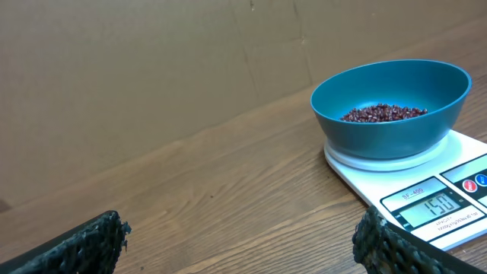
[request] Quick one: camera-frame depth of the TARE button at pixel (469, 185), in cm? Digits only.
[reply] 24.6
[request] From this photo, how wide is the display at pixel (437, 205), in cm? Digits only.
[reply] 1.9
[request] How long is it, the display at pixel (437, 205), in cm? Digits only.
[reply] 5.1
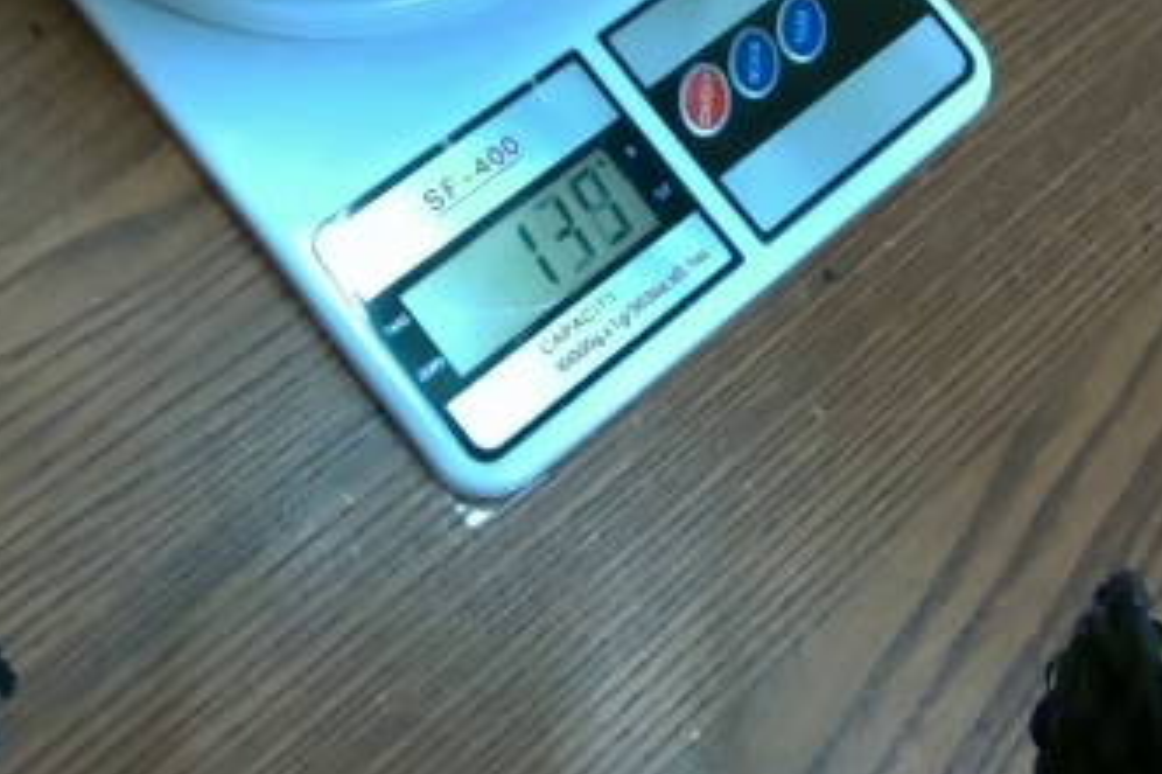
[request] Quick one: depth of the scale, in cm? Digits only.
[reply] 22.9
